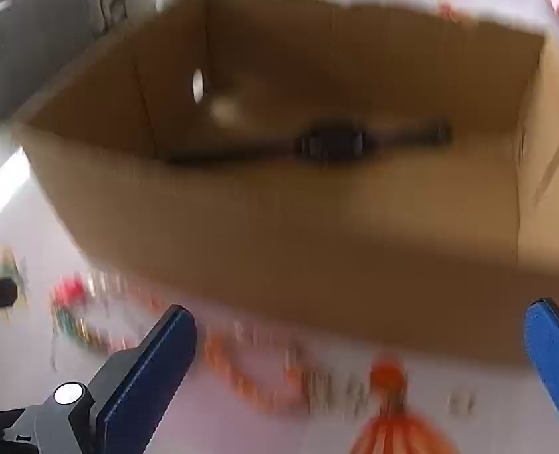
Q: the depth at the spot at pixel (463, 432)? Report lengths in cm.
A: Looks like 19.3 cm.
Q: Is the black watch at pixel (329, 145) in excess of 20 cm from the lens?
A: Yep.
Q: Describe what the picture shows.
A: A blurry view from a gripper with blue-padded fingers shows an open brown cardboard box holding a black watch, with beaded bracelets and an orange-topped object on the pale surface in front of it.
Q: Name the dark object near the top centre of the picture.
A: a black watch
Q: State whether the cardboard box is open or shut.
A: The cardboard box is open.
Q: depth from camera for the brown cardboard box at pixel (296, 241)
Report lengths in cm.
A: About 16.3 cm.
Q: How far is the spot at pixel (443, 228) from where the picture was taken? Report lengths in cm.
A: About 27.7 cm from the camera.
